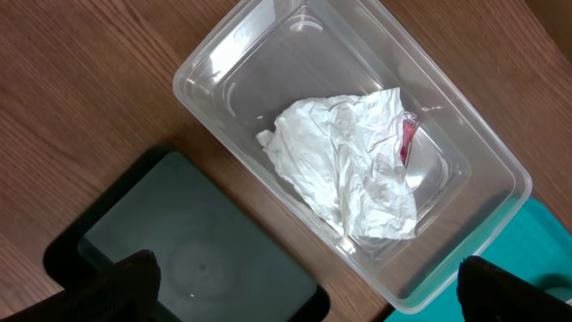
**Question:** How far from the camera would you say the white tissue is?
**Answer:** 338 mm.

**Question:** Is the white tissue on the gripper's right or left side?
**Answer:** Right.

